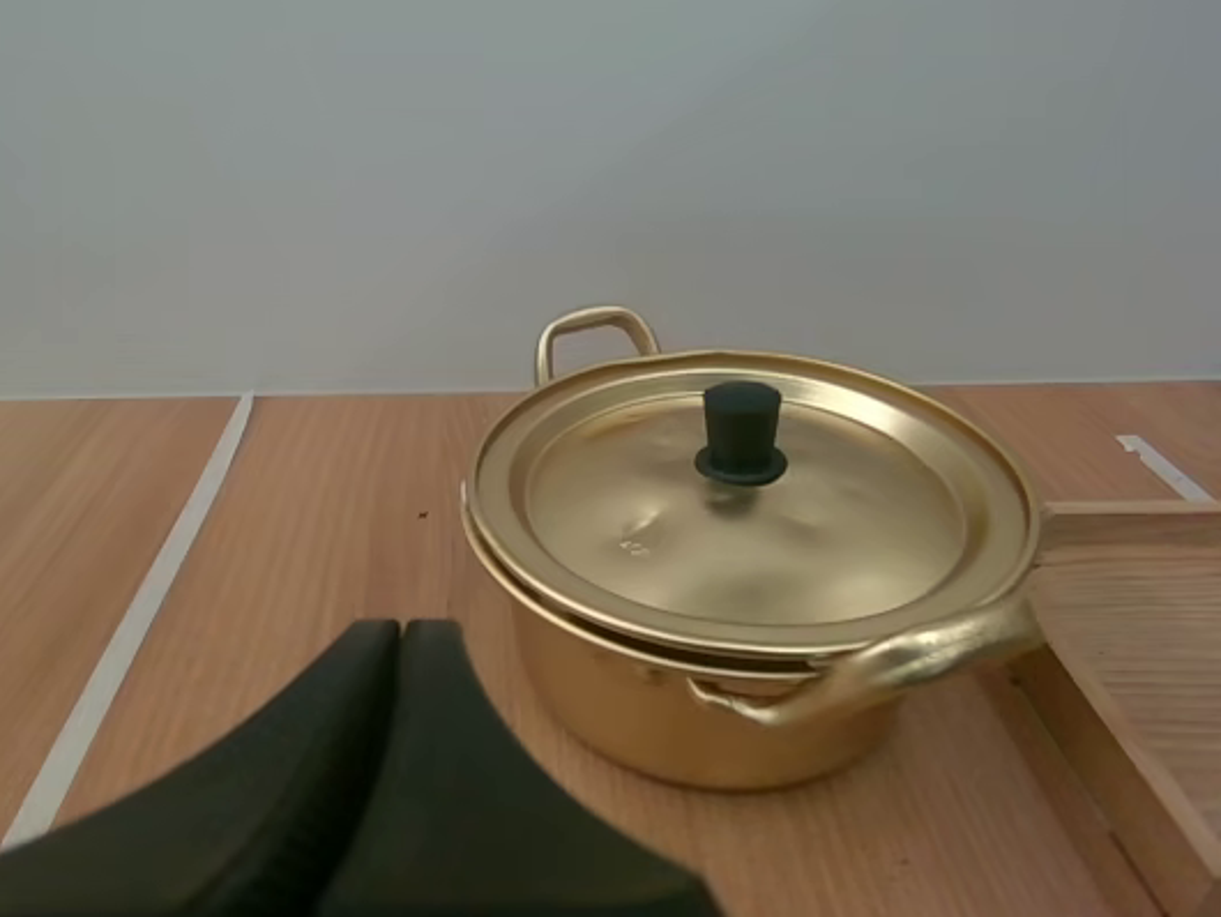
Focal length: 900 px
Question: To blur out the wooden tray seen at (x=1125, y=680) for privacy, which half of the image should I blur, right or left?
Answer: Right.

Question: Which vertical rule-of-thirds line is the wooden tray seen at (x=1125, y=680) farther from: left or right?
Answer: Left.

